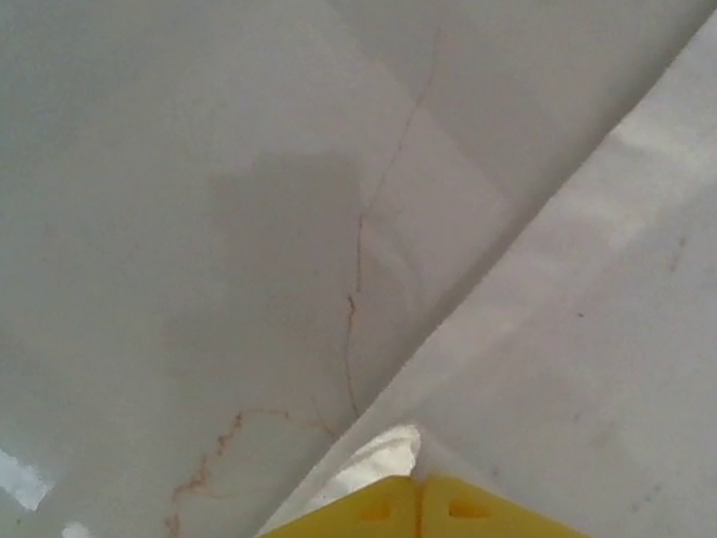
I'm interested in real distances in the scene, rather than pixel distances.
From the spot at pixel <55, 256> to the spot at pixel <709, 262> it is 14.1 cm.
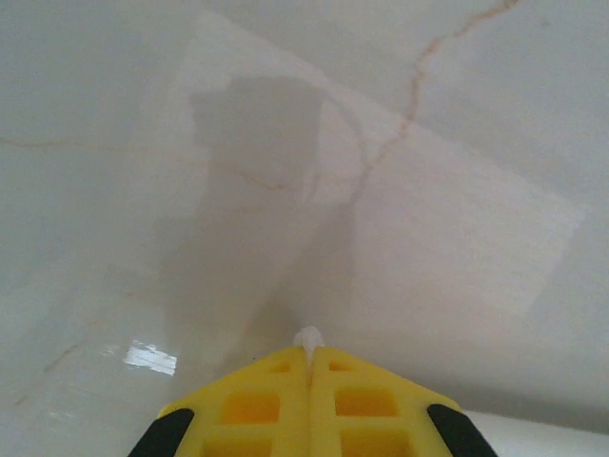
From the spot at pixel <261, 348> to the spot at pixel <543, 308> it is 8.2 cm.
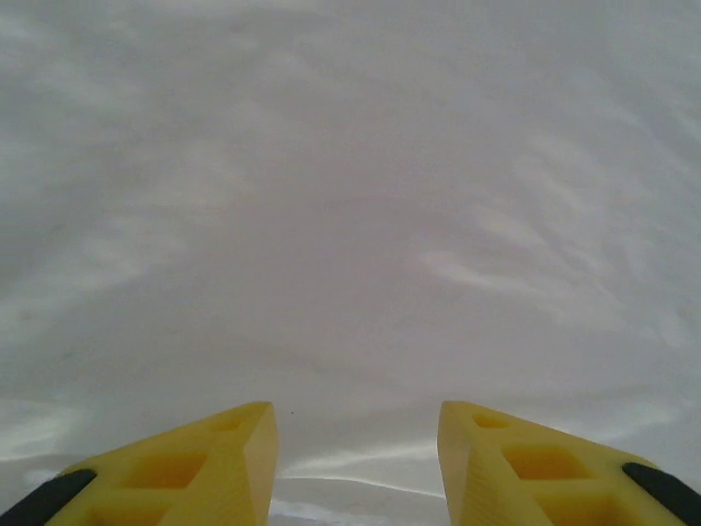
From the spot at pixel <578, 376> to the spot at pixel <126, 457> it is 23.2 cm.
